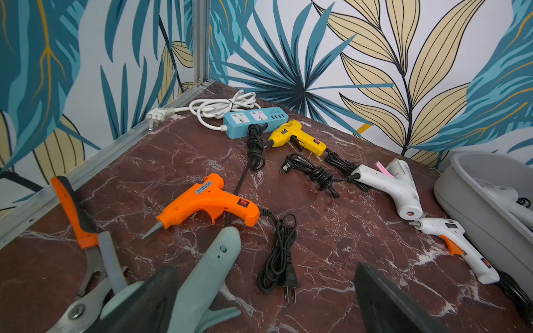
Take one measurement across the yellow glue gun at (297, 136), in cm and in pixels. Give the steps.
True size ≈ 11.6 cm
Edges: (273, 131), (320, 141)
Size in the image = √((320 − 273)² + (141 − 131)²) = 48 px
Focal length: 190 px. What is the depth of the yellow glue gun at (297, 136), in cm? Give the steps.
Depth = focal length × true size / size in the image = 190 × 11.6 / 48 = 45.9 cm
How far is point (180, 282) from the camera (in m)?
0.220
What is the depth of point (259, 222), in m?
0.295
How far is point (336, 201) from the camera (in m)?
0.365
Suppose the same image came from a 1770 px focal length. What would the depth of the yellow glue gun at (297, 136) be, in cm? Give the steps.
Depth = focal length × true size / size in the image = 1770 × 11.6 / 48 = 427.8 cm
